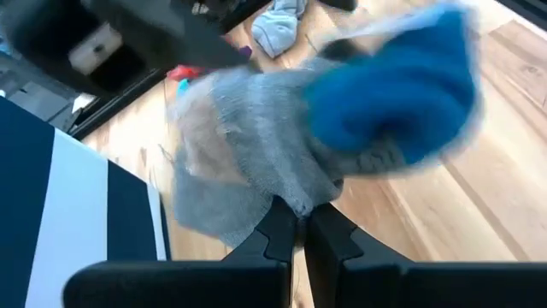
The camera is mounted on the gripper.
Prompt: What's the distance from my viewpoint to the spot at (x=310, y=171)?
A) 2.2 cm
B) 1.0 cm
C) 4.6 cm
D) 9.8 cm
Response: D

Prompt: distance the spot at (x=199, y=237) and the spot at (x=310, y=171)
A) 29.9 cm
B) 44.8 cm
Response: A

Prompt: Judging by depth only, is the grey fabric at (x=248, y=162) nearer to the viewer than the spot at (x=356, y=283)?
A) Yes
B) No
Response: B

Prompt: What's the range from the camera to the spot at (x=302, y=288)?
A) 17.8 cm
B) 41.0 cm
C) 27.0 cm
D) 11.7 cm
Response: C

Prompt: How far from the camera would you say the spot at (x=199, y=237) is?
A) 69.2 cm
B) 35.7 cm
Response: B

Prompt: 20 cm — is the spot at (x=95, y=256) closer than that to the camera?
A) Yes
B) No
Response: B

